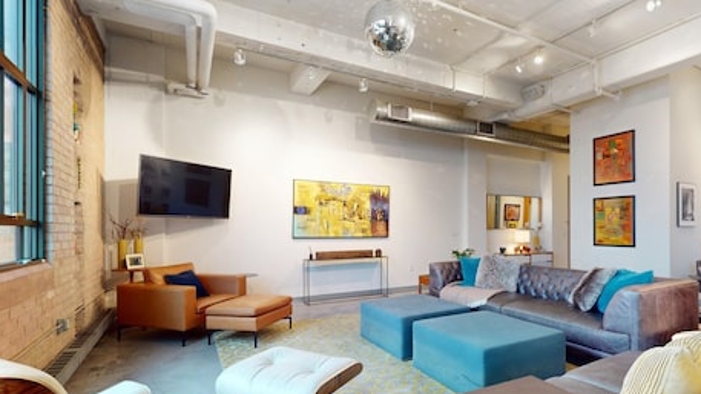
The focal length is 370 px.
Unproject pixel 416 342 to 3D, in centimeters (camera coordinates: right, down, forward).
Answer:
(56, 121, 297)

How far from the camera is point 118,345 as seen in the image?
3948mm

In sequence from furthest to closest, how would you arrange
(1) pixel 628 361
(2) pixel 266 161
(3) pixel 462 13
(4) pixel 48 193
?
(2) pixel 266 161, (3) pixel 462 13, (4) pixel 48 193, (1) pixel 628 361

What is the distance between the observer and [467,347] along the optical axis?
242 centimetres

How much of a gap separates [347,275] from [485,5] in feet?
14.5

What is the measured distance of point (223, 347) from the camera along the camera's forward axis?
3789 millimetres

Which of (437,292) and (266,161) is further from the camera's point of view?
(266,161)

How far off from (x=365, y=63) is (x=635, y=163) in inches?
159

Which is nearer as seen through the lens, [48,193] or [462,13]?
[48,193]

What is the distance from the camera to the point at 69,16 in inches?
150

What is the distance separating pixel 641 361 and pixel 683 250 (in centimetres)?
502

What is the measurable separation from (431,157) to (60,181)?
18.3ft

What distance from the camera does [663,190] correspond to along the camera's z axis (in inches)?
180

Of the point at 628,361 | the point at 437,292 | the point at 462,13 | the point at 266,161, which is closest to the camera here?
the point at 628,361

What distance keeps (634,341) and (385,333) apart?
6.78ft

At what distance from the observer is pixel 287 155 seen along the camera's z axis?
6.09 m

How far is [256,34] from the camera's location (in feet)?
14.6

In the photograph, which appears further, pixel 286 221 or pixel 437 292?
pixel 286 221

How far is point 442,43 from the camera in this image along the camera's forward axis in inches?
194

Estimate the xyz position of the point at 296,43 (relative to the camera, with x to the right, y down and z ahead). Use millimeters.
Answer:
(-570, -1756, 4612)

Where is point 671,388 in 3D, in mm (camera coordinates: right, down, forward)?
(915, 545, 918)

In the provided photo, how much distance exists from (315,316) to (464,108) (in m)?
4.97

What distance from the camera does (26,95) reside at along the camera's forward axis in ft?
10.2
